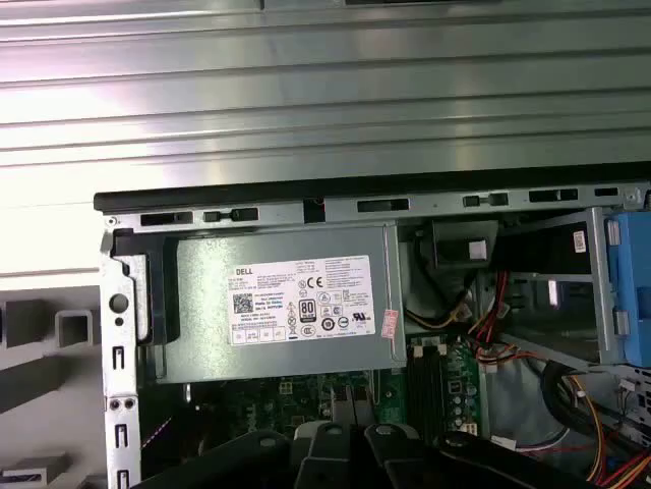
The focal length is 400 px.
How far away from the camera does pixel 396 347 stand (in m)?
0.215

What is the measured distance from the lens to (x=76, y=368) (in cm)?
36.0

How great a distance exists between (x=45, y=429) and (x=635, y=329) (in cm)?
45.4

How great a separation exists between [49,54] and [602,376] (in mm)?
609

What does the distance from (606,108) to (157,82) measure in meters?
0.439

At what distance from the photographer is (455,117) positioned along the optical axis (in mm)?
386

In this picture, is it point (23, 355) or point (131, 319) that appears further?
point (23, 355)

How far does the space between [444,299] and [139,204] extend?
266mm

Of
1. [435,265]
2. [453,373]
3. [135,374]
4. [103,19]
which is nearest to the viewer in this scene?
[135,374]

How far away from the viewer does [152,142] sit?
37.8 centimetres

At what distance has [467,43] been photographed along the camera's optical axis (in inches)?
15.37

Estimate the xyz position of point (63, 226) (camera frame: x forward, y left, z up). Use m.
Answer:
(0.373, 0.245, 0.022)

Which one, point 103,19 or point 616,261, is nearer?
point 616,261

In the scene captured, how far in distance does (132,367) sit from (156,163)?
23.7cm

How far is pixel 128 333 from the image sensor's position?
19.8cm

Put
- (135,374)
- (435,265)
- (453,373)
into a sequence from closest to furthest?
1. (135,374)
2. (435,265)
3. (453,373)

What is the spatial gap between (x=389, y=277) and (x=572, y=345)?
0.489 ft

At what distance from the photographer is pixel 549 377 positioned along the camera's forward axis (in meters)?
0.311

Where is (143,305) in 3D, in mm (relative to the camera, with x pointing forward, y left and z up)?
(201, 91, -28)

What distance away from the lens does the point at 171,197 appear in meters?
0.205

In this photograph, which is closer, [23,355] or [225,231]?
[225,231]

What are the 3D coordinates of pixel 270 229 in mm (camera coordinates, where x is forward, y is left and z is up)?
(213, 29, 11)

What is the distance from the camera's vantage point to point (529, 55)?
1.285 ft
